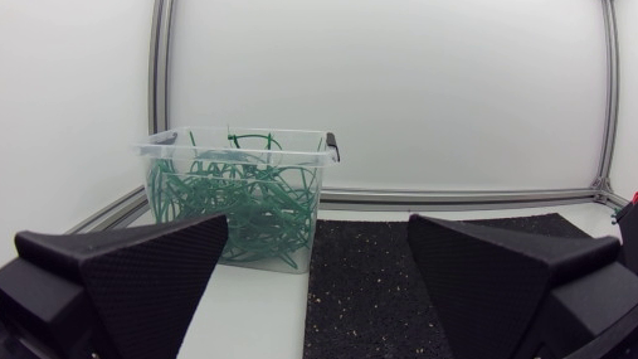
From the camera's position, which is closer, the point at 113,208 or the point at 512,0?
the point at 113,208

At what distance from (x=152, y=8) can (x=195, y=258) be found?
0.653m

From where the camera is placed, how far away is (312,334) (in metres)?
0.262

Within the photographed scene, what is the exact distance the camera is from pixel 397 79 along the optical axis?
0.577 metres

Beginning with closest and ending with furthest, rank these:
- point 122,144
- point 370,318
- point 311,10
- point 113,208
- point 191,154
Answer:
point 370,318 → point 191,154 → point 113,208 → point 122,144 → point 311,10

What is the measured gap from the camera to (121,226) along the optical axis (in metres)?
0.425

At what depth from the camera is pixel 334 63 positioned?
22.42 inches

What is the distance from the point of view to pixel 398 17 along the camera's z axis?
21.00 inches

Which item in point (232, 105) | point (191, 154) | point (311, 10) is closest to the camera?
point (191, 154)

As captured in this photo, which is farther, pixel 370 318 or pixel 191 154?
pixel 191 154

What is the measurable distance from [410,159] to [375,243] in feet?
0.863

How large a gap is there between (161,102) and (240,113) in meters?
0.189

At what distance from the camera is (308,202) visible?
1.126ft

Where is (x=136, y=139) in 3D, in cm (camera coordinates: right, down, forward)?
(-39.4, -7.8, 52.3)

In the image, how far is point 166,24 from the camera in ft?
1.648

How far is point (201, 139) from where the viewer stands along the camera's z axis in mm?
481

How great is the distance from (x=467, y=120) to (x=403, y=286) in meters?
0.448

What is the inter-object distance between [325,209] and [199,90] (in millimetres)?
391

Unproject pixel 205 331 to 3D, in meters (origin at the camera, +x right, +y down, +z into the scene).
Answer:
(-0.119, 0.166, 0.257)

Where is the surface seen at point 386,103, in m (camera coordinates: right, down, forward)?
(0.149, -0.162, 0.594)

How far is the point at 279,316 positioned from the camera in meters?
0.299

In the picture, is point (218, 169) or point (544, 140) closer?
point (218, 169)

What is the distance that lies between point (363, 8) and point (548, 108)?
1.878 ft
